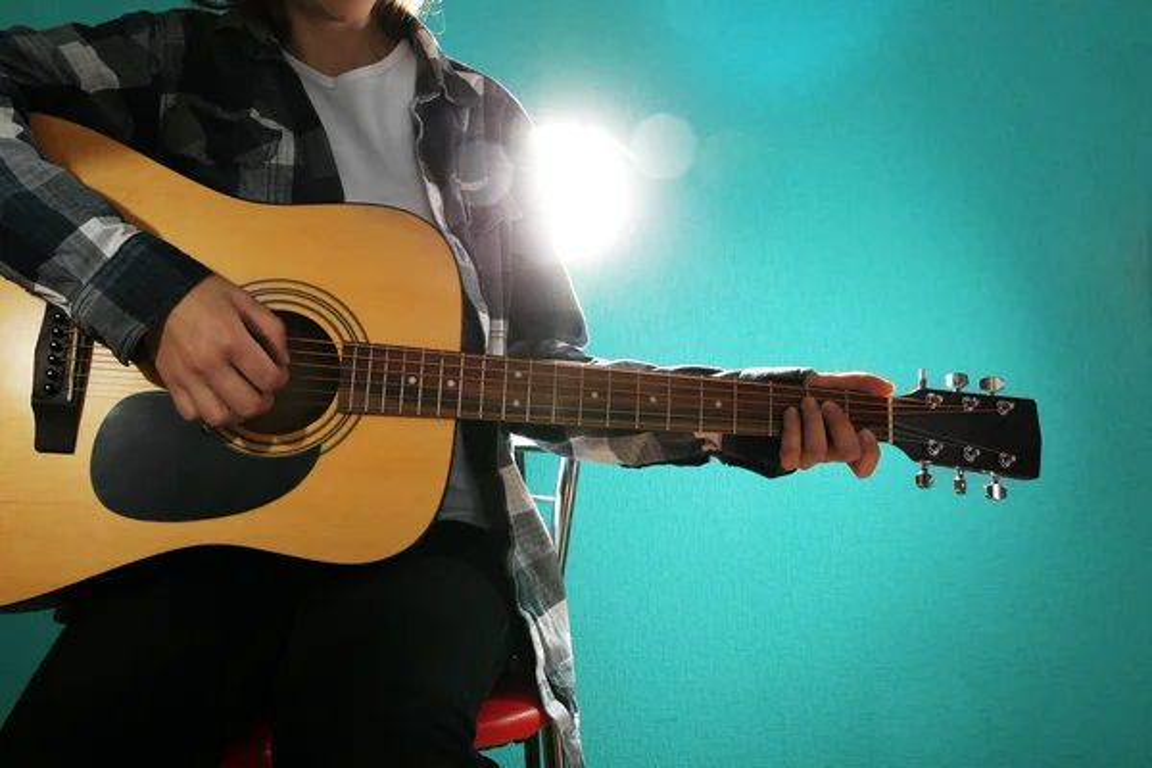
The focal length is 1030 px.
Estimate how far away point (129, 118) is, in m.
1.011
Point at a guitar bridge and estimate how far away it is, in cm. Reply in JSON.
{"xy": [60, 383], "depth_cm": 85.8}
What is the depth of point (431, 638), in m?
0.818
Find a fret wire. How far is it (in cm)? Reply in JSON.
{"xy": [354, 375], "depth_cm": 89.4}
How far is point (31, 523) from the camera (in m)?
0.838
